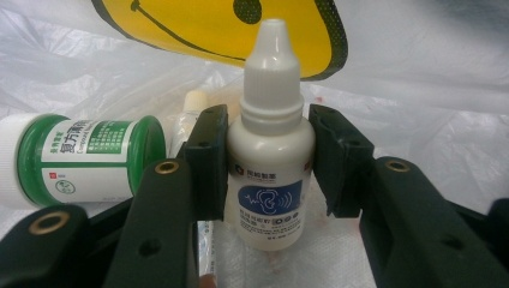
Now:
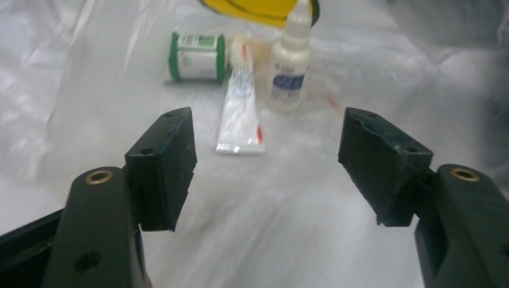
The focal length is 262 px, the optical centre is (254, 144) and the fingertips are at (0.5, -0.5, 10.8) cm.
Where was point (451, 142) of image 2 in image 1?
out of view
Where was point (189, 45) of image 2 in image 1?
[67, 153]
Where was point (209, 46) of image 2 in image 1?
[112, 151]
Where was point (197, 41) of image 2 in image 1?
[87, 142]
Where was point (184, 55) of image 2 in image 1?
[57, 177]
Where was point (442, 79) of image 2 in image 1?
out of view
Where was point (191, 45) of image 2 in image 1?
[72, 152]
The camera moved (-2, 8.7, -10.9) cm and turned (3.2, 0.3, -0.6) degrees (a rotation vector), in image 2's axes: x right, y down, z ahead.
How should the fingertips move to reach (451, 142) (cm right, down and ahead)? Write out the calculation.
Same point in image 1: out of view, so can't triangulate
Depth by eye ~ 21.4 cm
Right of the camera ~ 16.3 cm
Down from the camera ~ -0.2 cm
From the fingertips = (right, down, depth) - fingertips = (16.3, -0.2, 21.4) - (0.5, -0.5, 10.8) = (15.8, 0.3, 10.6) cm
Between the fingers? no
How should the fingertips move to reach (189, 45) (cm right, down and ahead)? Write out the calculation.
Same point in image 1: (67, 153)
Lens distortion: small
Corrected for the turn = (67, 153) rotated by (-3.2, -0.3, 0.6) degrees = (64, 166)
Disparity in x = 64 - 189 = -125 px
Pixels from centre = 64 - 254 = -190 px
Depth = (focal length * move right - pixels from centre * move ahead) / disparity = (262 * (-2) - (-190) * (-10.9)) / (-125) = (-524 - 2071) / (-125) = -2595 / (-125) = 20.8 cm
Right of the camera = (x - centre x) * depth / focal length = (189 - 254) * 20.8 / 262 = -5.2 cm
Down from the camera = (y - centre y) * depth / focal length = (45 - 144) * 20.8 / 262 = -7.9 cm
From the fingertips = (right, down, depth) - fingertips = (-5.2, -7.9, 20.8) - (0.5, -0.5, 10.8) = (-5.7, -7.4, 10.0) cm
Between the fingers? no
